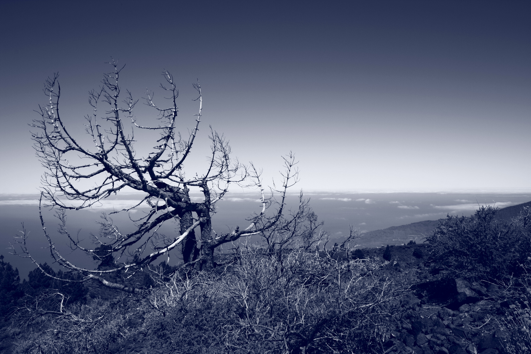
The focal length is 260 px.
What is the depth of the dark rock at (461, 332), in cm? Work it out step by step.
Opposite edges: (451, 330), (468, 333)
Physical size ≈ 25.1 cm
Apparent size = √((468 − 451)² + (333 − 330)²) = 17 px
Distance = focal length × physical size / apparent size = 260 × 25.1 / 17 = 383.9 cm
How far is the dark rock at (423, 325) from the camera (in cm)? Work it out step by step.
Opposite edges: (411, 328), (433, 323)
Physical size ≈ 36.0 cm
Apparent size = √((433 − 411)² + (328 − 323)²) = 23 px
Distance = focal length × physical size / apparent size = 260 × 36.0 / 23 = 407.0 cm
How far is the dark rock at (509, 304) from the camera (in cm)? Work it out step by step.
Opposite edges: (500, 305), (516, 301)
Physical size ≈ 29.3 cm
Apparent size = √((516 − 500)² + (305 − 301)²) = 16 px
Distance = focal length × physical size / apparent size = 260 × 29.3 / 16 = 476.1 cm
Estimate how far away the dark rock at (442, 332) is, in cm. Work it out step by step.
Opposite edges: (433, 329), (450, 332)
Physical size ≈ 26.5 cm
Apparent size = √((450 − 433)² + (332 − 329)²) = 17 px
Distance = focal length × physical size / apparent size = 260 × 26.5 / 17 = 405.3 cm
